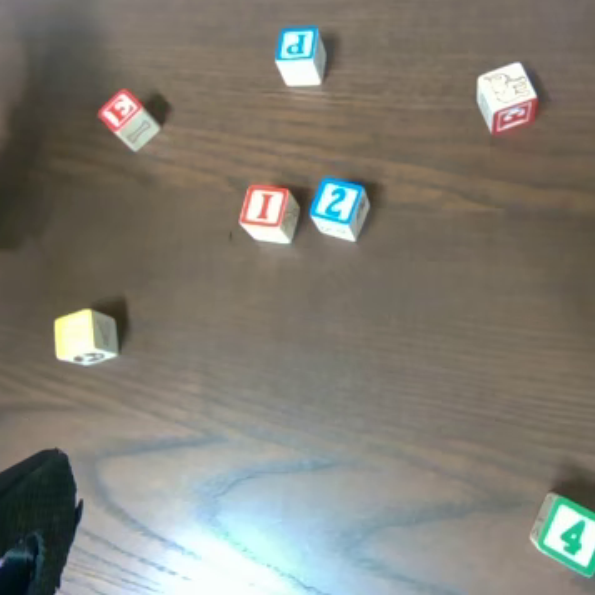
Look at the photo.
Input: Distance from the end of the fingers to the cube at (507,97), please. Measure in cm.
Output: Close to 32.9 cm.
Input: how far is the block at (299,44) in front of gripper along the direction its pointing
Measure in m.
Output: 0.372 m or so.
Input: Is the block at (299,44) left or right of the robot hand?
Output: Pretty sure it's left.
